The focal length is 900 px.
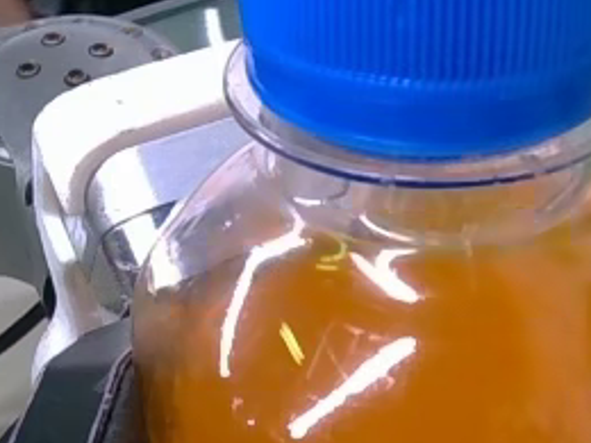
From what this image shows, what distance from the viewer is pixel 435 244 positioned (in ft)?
0.210

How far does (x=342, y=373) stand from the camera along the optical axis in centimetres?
6.5

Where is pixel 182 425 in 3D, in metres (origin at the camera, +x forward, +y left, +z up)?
(0.073, 0.009, -0.017)

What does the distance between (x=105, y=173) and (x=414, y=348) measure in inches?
2.97

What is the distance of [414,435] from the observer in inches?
2.50

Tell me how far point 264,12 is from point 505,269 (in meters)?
0.025

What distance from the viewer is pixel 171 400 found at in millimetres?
74

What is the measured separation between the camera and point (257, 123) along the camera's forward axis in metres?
0.067

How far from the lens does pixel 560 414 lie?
6.3 centimetres

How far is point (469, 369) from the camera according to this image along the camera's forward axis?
63 millimetres

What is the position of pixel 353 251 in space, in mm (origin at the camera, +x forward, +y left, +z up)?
(66, -4, -2)

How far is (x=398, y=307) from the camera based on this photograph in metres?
0.065

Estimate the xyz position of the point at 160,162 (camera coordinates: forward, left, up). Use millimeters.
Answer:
(128, 19, 8)

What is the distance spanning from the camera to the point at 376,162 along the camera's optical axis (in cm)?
6.2

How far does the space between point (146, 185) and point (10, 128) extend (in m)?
0.084
